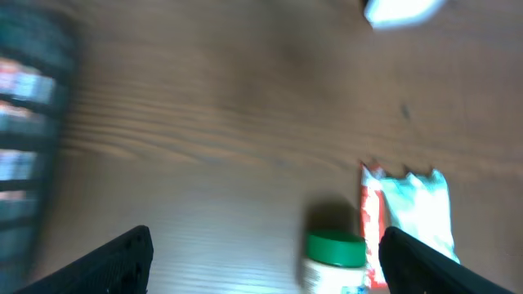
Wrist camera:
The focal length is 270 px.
If we cropped this photo down to only its right half, would the red stick packet at x=373, y=202 still be in it? Return JSON.

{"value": "yes"}

Would the red stick packet at x=373, y=202 mostly fit inside a crop of the image's right half? Return JSON.

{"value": "yes"}

